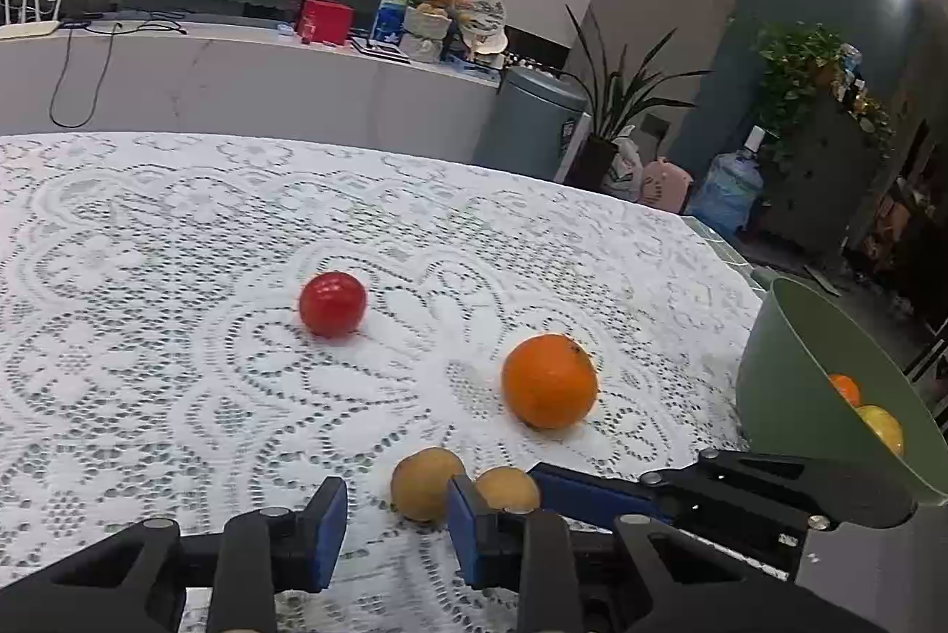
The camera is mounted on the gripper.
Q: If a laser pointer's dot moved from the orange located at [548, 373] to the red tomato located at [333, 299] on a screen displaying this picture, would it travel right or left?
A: left
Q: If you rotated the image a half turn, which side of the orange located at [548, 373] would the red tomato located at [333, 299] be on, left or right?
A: right
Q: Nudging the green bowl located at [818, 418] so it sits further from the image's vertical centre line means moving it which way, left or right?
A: right
